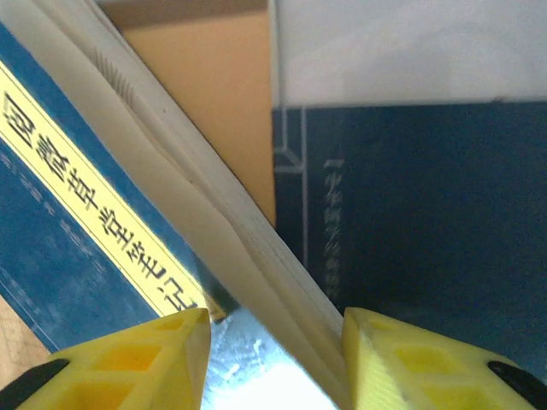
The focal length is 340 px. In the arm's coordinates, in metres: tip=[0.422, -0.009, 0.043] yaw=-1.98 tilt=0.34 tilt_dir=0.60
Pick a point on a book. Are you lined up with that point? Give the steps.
Book: pixel (103, 128)
Spot straight below the gripper: (276, 325)
Gap right in the image ≈ -0.048 m
Gap up in the image ≈ 0.052 m
Image right, in the arm's axes = (cos(yaw), sin(yaw)) = (cos(-1.98), sin(-1.98)) = (-0.398, -0.917)
Image up, in the arm's axes = (-sin(yaw), cos(yaw)) = (0.917, -0.398)
Move = gap right * image right + gap up * image up = -0.048 * (-0.398, -0.917) + 0.052 * (0.917, -0.398) = (0.067, 0.023) m
Target = tip + move = (0.422, -0.009) + (0.067, 0.023) = (0.489, 0.014) m
Distance to move = sqrt(0.067^2 + 0.023^2) = 0.071 m
Lined up (within 0.02 m)? 0.071 >= 0.02, so no
